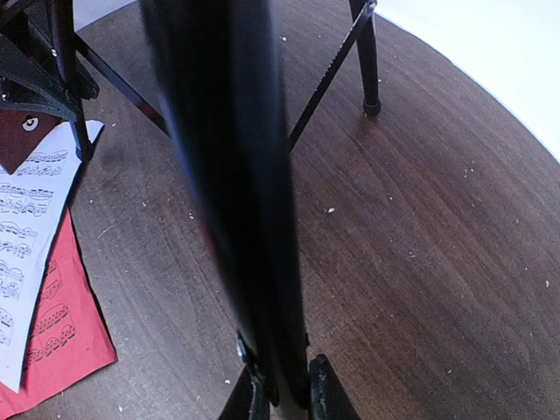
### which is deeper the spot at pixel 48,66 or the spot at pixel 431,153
The spot at pixel 431,153.

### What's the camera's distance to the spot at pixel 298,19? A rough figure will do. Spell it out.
Thirty-seven centimetres.

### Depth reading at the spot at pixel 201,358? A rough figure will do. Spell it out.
Nineteen centimetres.

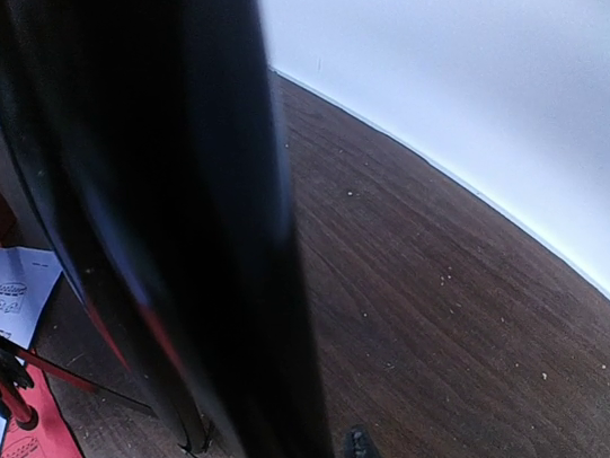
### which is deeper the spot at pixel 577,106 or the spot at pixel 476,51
The spot at pixel 476,51.

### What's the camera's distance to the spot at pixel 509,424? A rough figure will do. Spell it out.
Twenty-six centimetres.

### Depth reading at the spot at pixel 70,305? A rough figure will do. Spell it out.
Thirty centimetres.

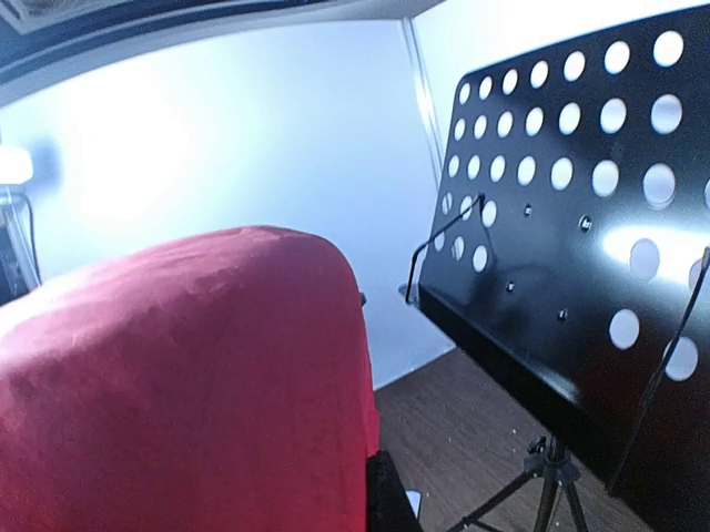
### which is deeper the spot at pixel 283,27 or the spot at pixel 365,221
The spot at pixel 365,221.

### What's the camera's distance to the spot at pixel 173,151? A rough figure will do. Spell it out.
Sixty-nine centimetres.

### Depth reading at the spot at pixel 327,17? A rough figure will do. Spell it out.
Seventy-six centimetres.

